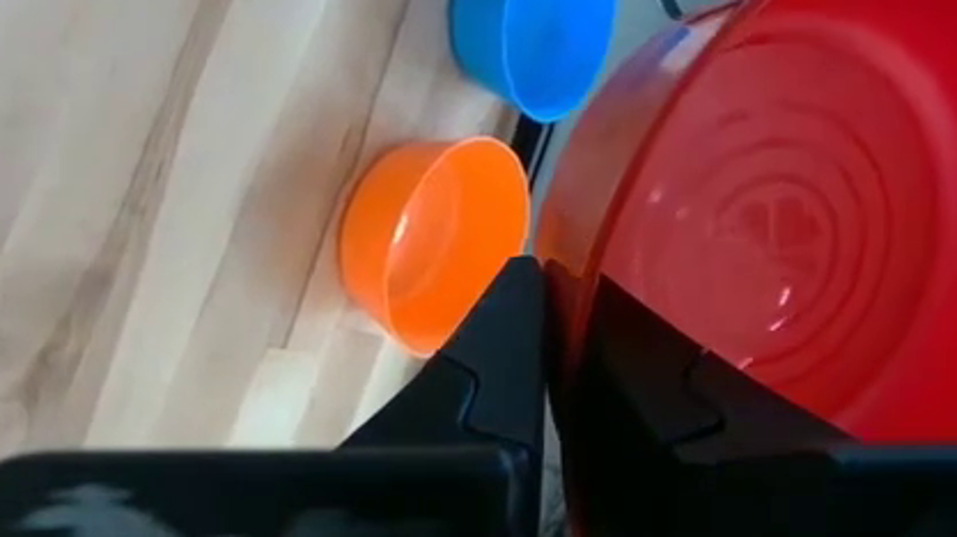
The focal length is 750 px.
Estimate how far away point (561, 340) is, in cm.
8.7
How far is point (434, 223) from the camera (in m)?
0.436
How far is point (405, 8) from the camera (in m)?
0.384
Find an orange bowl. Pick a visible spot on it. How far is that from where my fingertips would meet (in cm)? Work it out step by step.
Where the fingertips would meet: pixel (565, 298), depth ≈ 10.9 cm
Orange bowl: pixel (437, 219), depth ≈ 43.6 cm
Forward = object depth - fingertip depth = 43.6 - 10.9 = 32.7 cm
Right of the fingertips ≈ -4.3 cm
Down from the fingertips ≈ 0.9 cm
Distance = √(forward² + right² + down²) = √(32.7² + (-4.3)² + 0.9²) = 33.0 cm
